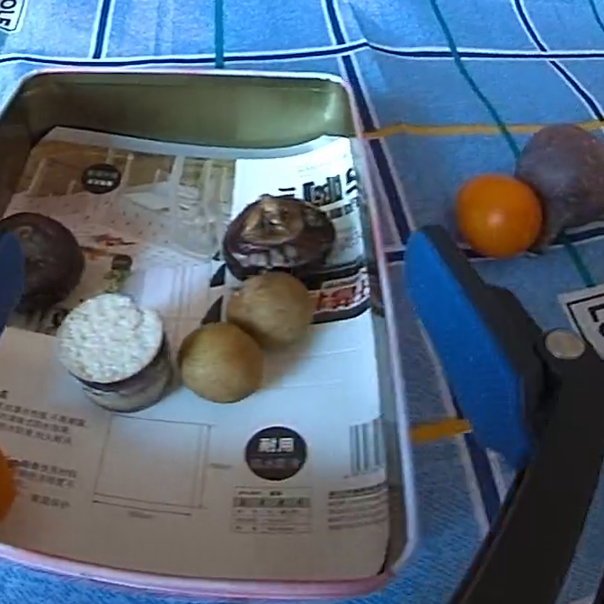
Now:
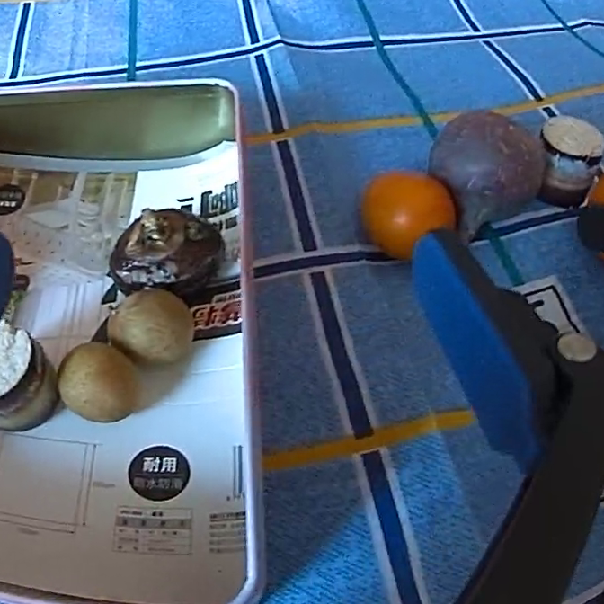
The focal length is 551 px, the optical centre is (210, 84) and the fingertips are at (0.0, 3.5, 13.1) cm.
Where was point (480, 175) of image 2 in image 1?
[566, 183]
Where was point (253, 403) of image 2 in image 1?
[398, 379]
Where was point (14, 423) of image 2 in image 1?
[130, 404]
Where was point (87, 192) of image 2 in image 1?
[186, 177]
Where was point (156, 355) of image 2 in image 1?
[280, 336]
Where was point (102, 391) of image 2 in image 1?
[231, 371]
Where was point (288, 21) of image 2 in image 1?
[371, 25]
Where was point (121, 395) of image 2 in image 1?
[247, 375]
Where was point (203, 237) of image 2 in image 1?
[320, 224]
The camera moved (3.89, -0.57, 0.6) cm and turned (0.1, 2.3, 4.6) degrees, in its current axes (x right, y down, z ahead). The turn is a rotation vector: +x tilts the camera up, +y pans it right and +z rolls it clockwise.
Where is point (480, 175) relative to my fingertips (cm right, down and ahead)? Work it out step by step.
Match in image 1: (566, 183)
Lens distortion: too large to triangulate
Estimated depth ≈ 19.0 cm
Right of the camera ≈ 10.3 cm
Down from the camera ≈ 3.5 cm
Offset = (right, down, depth) - fingertips = (10.3, 3.5, 19.0) - (0.0, 3.5, 13.1) = (10.3, 0.0, 5.9) cm
Between the fingers? no
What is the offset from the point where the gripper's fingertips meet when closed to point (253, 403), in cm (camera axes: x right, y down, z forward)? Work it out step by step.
Match in image 1: (398, 379)
Lens distortion: too large to triangulate
Estimated depth ≈ 11.5 cm
Right of the camera ≈ 1.0 cm
Down from the camera ≈ 7.6 cm
Offset = (right, down, depth) - fingertips = (1.0, 7.6, 11.5) - (0.0, 3.5, 13.1) = (1.0, 4.1, -1.6) cm
Between the fingers? no
